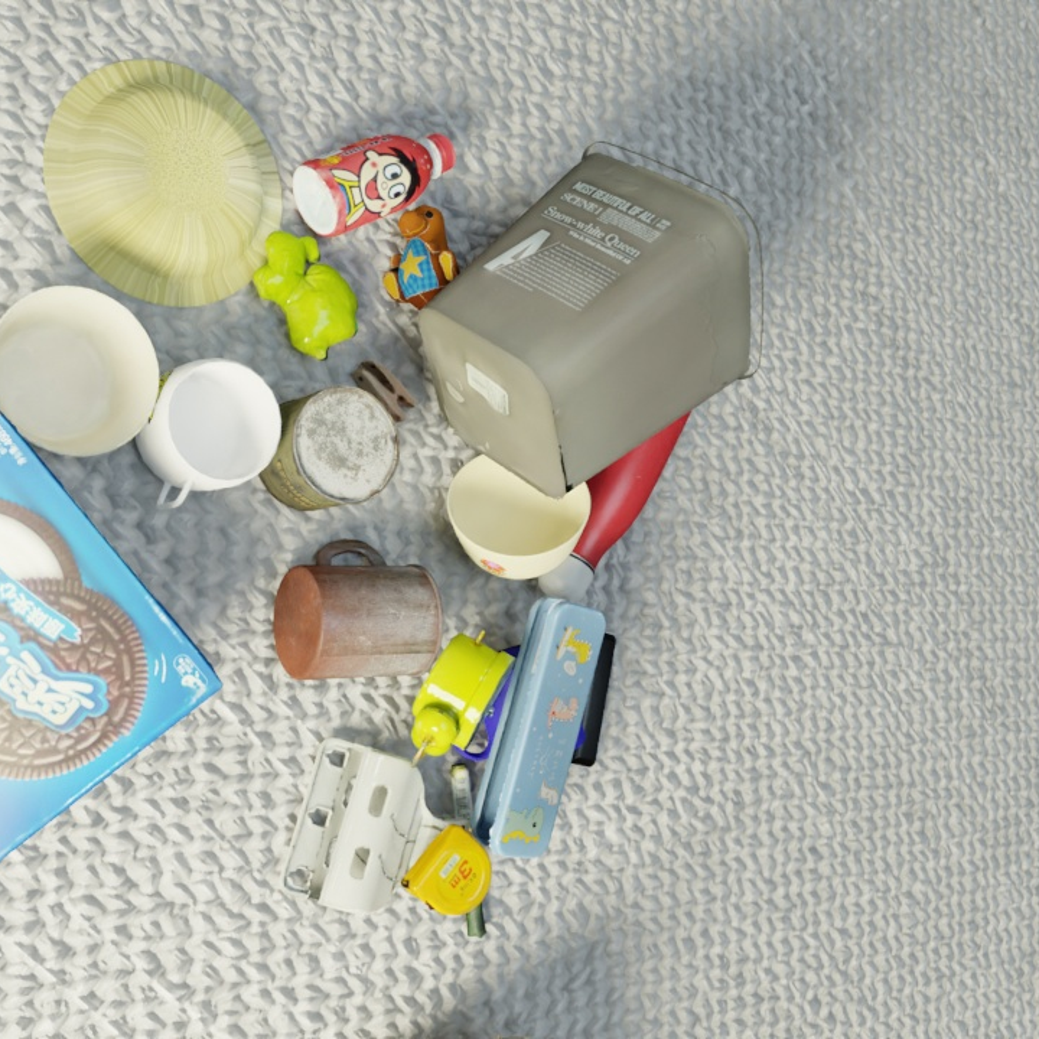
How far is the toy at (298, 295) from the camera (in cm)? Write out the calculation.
Edge pixels: (270, 233), (343, 341)
Actual size across the view: about 10.2 cm
Size in pixels = sqrt((343 - 270)^2 + (341 - 233)^2) = 130 px
Focal length: about 1320 px
Distance = focal length * actual size / size in pixels = 1320 * 10.2 / 130 = 103.6 cm
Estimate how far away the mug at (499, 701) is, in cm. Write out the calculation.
Edge pixels: (454, 749), (580, 749)
Actual size across the view: about 10.6 cm
Size in pixels = 580 - 454 = 126 px
Distance = focal length * actual size / size in pixels = 1320 * 10.6 / 126 = 111.0 cm
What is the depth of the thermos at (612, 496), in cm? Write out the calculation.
Edge pixels: (687, 414), (575, 600)
Actual size across the view: about 19.4 cm
Size in pixels = sqrt((687 - 575)^2 + (600 - 414)^2) = 217 px
Distance = focal length * actual size / size in pixels = 1320 * 19.4 / 217 = 118.0 cm
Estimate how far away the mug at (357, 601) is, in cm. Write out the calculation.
Edge pixels: (273, 609), (441, 609)
Actual size across the view: about 13.1 cm
Size in pixels = 441 - 273 = 168 px
Distance = focal length * actual size / size in pixels = 1320 * 13.1 / 168 = 102.9 cm
